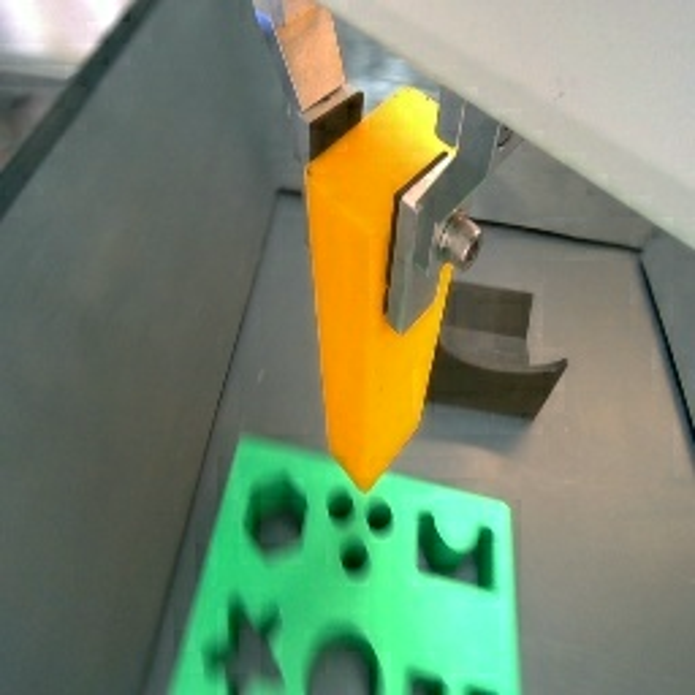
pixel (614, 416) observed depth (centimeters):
44.9
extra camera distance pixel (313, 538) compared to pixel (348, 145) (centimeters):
19.7
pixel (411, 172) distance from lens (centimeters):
12.7
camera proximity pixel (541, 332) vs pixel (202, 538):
pixel (202, 538)
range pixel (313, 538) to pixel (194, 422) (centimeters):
15.0
